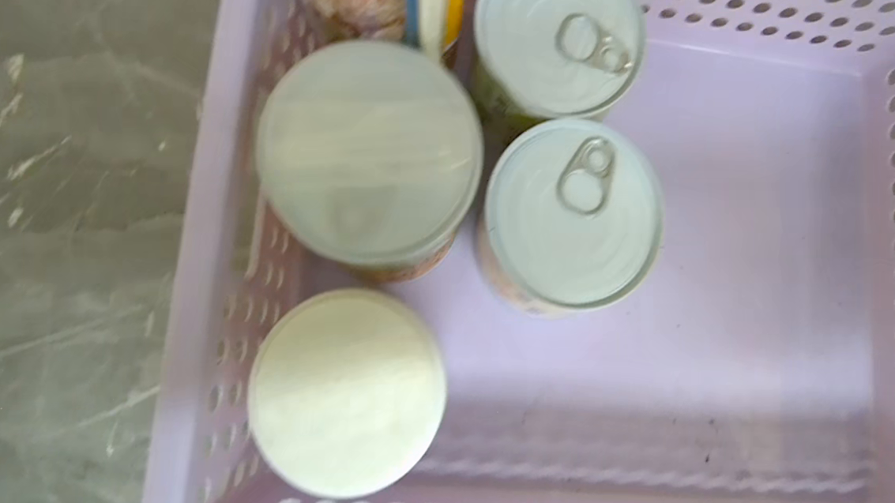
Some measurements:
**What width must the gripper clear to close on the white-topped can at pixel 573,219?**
76 mm.

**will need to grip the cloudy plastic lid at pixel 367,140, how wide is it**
75 mm.

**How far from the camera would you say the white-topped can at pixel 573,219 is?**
216 mm.

